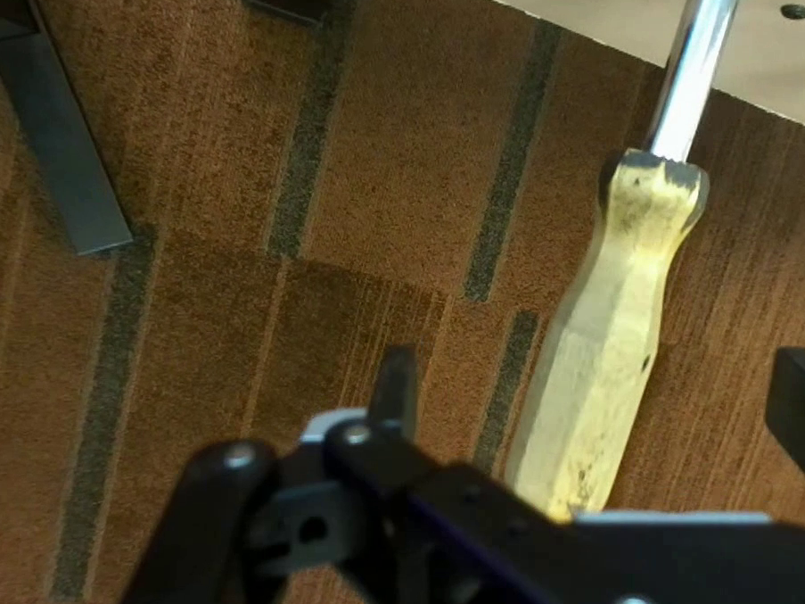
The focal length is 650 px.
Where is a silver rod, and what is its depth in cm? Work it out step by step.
Pixel: (701, 58)
Endpoints: (671, 55), (715, 69)
Apparent size = sqrt((715 - 671)**2 + (69 - 55)**2) = 46 px
Real size ~ 1.5 cm
Depth = focal length * real size / apparent size = 650 * 1.5 / 46 = 21.2 cm
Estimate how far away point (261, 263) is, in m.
1.00
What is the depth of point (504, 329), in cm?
115.1
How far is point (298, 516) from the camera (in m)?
0.11
